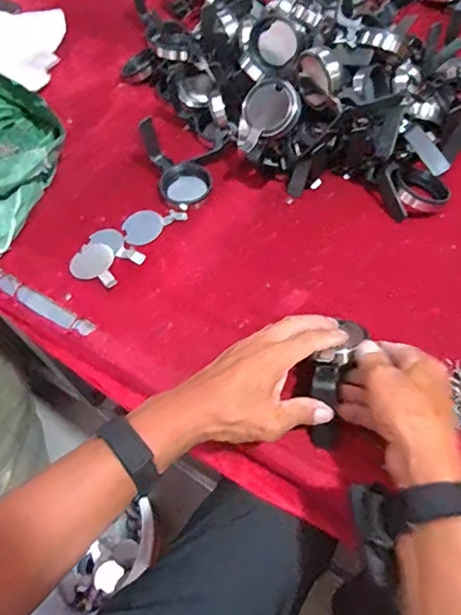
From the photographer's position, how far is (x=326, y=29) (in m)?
0.661

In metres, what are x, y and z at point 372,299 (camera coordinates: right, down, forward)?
(0.168, -0.010, 0.589)

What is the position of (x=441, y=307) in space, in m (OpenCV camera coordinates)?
(0.243, -0.001, 0.575)

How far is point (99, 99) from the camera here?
86.4cm

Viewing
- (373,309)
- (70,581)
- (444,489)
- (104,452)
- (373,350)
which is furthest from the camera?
(70,581)

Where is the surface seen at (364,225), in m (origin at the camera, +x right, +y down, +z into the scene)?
(0.175, -0.107, 0.644)

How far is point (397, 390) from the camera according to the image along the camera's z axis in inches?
16.03

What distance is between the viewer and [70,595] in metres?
1.048

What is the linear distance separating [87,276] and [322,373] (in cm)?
32.1

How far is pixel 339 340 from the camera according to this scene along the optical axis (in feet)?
1.642

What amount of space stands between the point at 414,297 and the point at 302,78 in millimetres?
324

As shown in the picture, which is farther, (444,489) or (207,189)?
(207,189)

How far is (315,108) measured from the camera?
2.021ft

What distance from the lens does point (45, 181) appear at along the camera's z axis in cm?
72.5

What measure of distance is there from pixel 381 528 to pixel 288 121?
0.459m

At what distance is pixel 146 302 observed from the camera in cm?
61.3

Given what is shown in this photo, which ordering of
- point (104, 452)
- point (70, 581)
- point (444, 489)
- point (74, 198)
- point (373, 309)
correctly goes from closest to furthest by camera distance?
point (444, 489) → point (104, 452) → point (373, 309) → point (74, 198) → point (70, 581)

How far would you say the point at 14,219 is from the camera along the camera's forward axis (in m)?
0.663

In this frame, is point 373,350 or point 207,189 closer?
point 373,350

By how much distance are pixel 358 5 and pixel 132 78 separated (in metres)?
0.396

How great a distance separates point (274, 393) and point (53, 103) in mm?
691

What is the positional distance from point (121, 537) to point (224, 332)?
66.8cm

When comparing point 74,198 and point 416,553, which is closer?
point 416,553
